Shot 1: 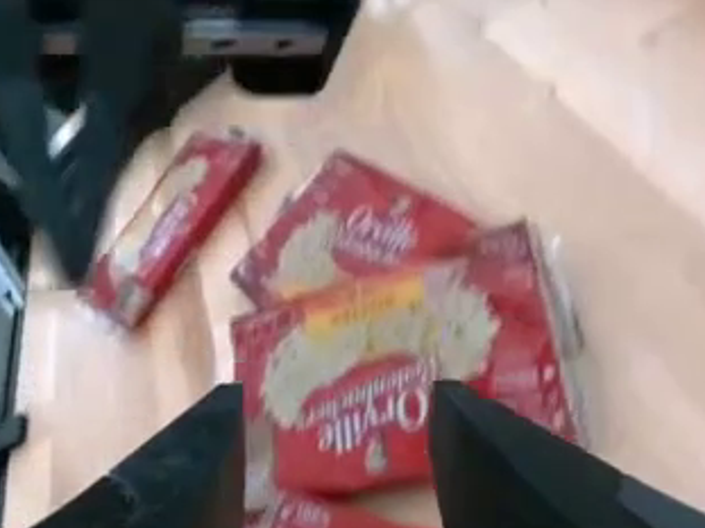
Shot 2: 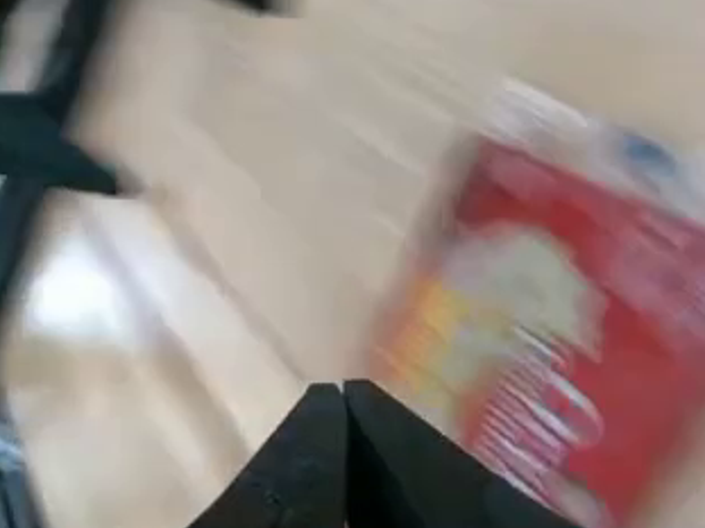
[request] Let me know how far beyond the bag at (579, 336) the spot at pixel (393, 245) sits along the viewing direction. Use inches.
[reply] 2.3 in
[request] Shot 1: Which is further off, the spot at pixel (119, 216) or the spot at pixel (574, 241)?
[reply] The spot at pixel (119, 216)
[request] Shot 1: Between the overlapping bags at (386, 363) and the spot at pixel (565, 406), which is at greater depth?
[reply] The overlapping bags at (386, 363)
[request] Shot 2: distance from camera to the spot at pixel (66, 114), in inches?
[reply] 19.7 in
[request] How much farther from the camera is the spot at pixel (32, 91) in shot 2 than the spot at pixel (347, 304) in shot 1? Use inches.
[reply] 5.4 in
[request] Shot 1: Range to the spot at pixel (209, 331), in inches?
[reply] 17.3 in
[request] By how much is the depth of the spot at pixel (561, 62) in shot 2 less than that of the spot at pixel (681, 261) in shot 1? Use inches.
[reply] 2.0 in
